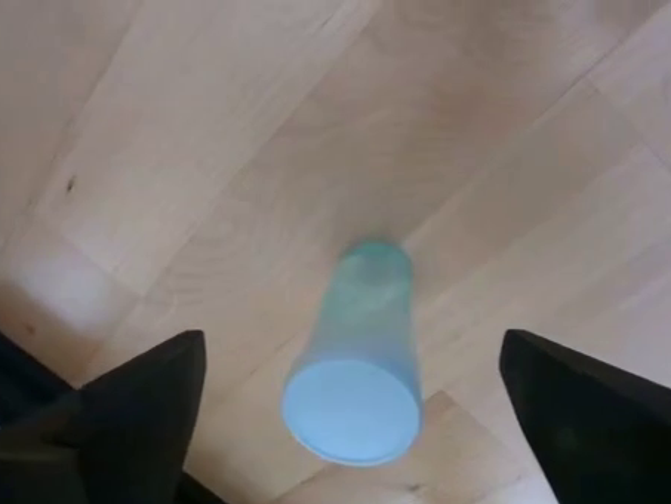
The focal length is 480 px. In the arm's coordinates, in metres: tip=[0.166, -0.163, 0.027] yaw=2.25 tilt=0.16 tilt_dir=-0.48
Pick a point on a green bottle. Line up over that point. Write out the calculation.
Green bottle: pixel (360, 356)
Going straight down, the gripper lands at: (346, 354)
Error right in the image ≈ 0.004 m
Error up in the image ≈ 0.012 m
Image right, in the arm's axes = (cos(yaw), sin(yaw)) = (cos(2.25), sin(2.25)) = (-0.628, 0.778)
Image up, in the arm's axes = (-sin(yaw), cos(yaw)) = (-0.778, -0.628)
Move = error right × image right + error up × image up = 0.004 × (-0.628, 0.778) + 0.012 × (-0.778, -0.628) = (-0.012, -0.004) m
New position = tip + move = (0.166, -0.163) + (-0.012, -0.004) = (0.154, -0.167) m
Distance to move = √((-0.012)² + (-0.004)²) = 0.013 m
Already lined up (within 0.02 m)? 0.013 < 0.02, so yes
